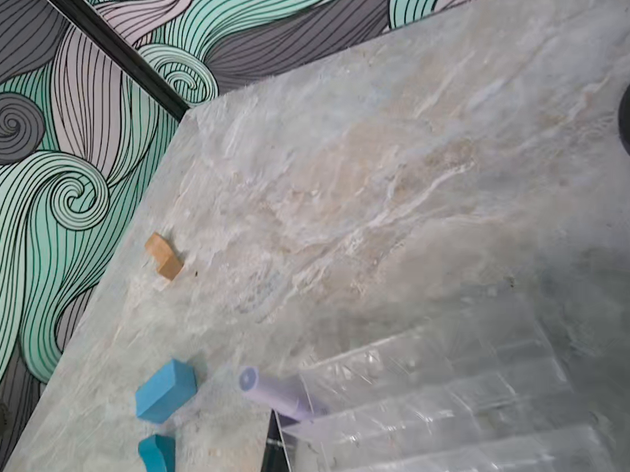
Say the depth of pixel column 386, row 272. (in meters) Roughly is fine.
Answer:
0.30 m.
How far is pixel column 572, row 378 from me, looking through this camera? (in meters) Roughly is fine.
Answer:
0.23 m.
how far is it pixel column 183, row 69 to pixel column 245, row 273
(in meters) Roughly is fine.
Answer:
0.45 m.
